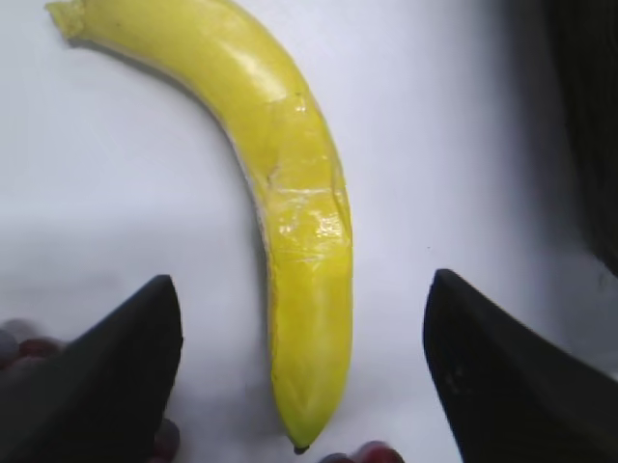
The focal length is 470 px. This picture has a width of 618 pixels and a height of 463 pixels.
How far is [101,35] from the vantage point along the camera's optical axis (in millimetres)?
150

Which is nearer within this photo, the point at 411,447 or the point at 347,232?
the point at 347,232

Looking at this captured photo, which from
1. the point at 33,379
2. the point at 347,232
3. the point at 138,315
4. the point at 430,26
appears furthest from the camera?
the point at 430,26

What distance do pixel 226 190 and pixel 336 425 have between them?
0.11 metres

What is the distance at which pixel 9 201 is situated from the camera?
16.7cm

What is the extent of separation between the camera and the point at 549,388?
0.237 ft

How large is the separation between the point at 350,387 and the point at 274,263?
73mm

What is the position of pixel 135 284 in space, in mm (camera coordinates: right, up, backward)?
(-65, -26, -177)

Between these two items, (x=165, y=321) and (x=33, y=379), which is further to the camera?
(x=165, y=321)

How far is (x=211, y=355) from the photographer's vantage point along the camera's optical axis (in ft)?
0.61

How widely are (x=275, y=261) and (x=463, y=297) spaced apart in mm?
68

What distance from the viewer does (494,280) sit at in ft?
0.65

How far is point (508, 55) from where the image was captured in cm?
18.7

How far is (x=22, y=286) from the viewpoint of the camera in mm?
172

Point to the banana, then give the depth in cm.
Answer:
[291, 203], 15.3 cm

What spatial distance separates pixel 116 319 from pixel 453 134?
0.14 m

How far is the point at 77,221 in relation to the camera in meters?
0.17

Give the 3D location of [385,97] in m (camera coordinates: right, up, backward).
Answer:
(0.029, 0.045, -0.182)
